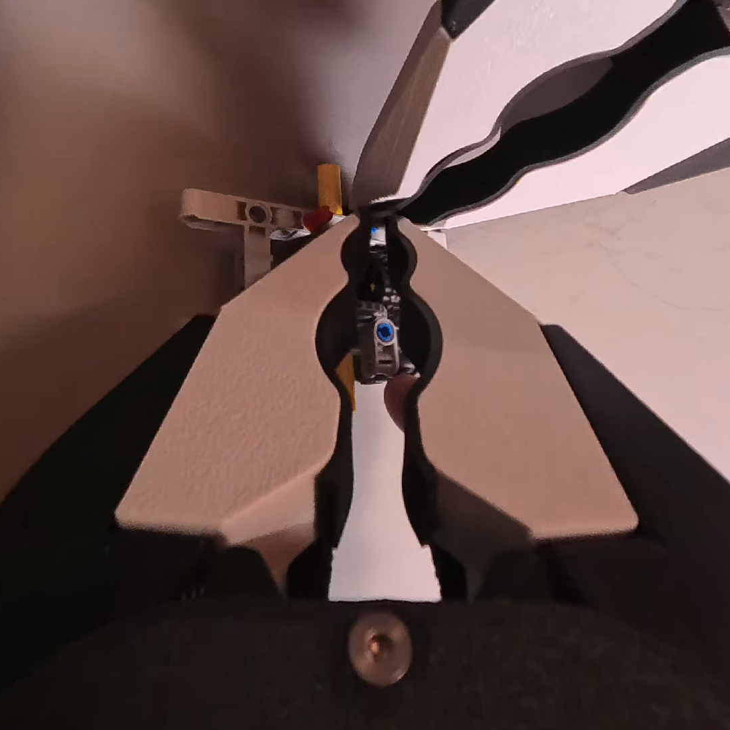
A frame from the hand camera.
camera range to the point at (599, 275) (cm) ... 20.2
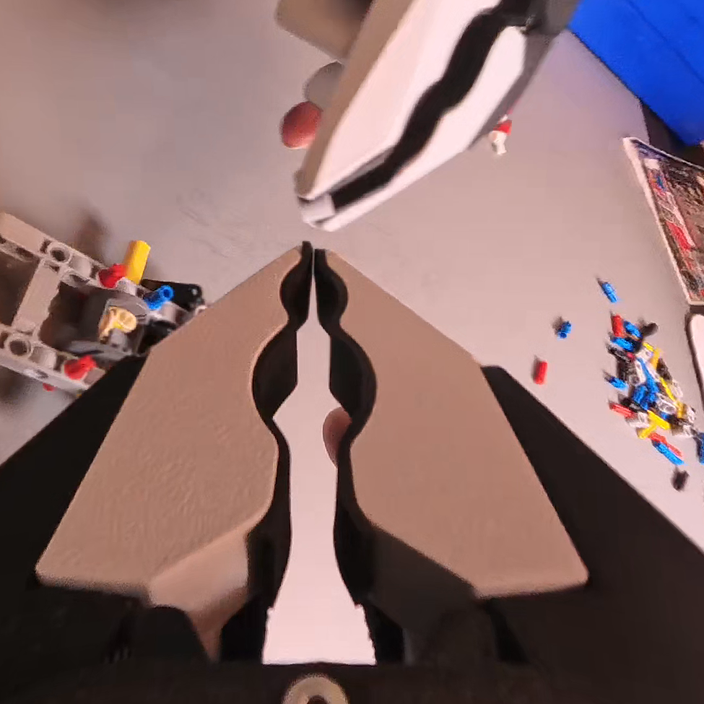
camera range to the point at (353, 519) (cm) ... 7.6
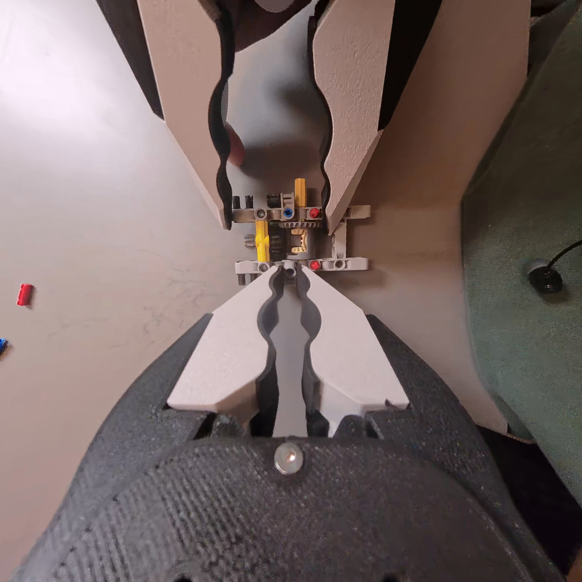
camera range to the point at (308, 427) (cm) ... 19.1
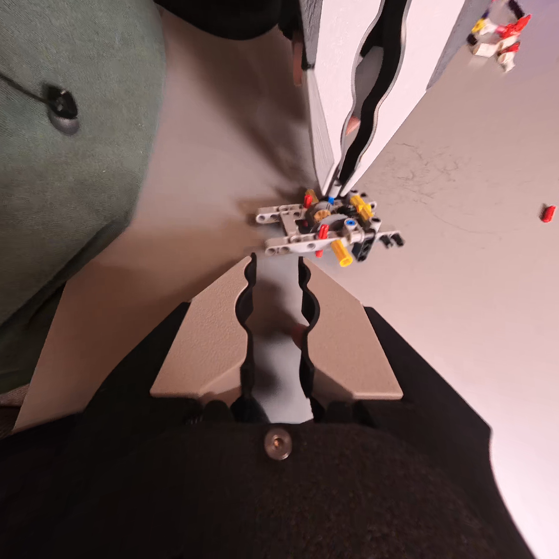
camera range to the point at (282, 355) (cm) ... 15.3
